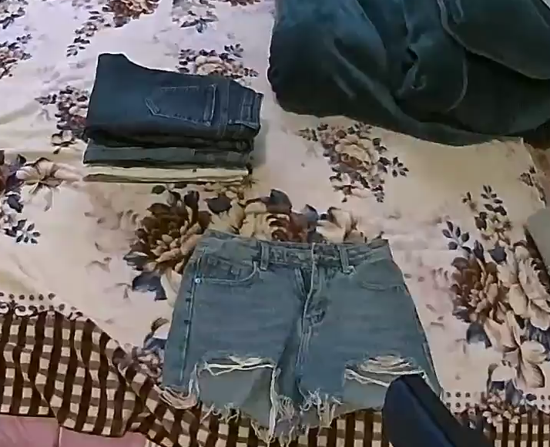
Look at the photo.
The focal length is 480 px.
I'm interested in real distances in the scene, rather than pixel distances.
Input: Give an estimate of the distance between point (x=411, y=337) and point (x=183, y=101).
Output: about 631mm
Input: Camera-to-point (x=474, y=233) range?
Output: about 1012mm
Input: What is the true 3D distance from point (x=219, y=241) to point (x=273, y=194)?
Output: about 167mm
